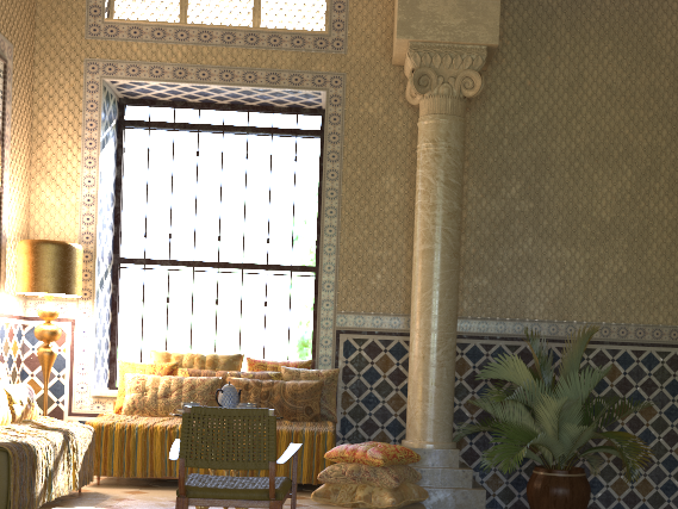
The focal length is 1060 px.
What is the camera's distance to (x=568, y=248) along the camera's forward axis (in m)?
13.6

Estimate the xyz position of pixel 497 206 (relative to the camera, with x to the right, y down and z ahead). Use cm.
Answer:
(205, -61, 1369)

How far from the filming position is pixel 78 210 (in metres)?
13.7

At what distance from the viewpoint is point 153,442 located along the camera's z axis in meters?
12.1

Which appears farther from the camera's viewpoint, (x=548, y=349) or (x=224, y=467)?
(x=548, y=349)

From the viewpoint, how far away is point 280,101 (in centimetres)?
1454

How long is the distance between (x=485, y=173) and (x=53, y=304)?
18.8 ft

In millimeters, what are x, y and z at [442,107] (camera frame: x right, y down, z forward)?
(1249, -1737, 12879)

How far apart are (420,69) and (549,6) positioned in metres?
2.32

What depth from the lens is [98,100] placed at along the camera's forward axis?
13846mm

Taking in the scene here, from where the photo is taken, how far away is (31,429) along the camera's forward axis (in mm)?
10371

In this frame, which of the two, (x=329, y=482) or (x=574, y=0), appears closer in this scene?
(x=329, y=482)

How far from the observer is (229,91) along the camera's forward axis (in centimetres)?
1412

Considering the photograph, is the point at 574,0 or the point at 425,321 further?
the point at 574,0

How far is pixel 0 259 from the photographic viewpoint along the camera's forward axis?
12.6 metres

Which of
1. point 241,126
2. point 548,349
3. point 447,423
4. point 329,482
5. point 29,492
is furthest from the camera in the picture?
point 241,126

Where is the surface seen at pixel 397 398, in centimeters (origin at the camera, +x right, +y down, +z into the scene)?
(75, 185, 1345)

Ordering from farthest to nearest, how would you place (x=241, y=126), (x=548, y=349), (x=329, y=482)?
1. (x=241, y=126)
2. (x=548, y=349)
3. (x=329, y=482)

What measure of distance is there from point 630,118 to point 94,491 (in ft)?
26.6

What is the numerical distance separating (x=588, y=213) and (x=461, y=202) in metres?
1.88

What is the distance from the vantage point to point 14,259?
1313cm

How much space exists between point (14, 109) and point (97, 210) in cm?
152

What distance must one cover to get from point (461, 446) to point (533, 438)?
1.97 metres
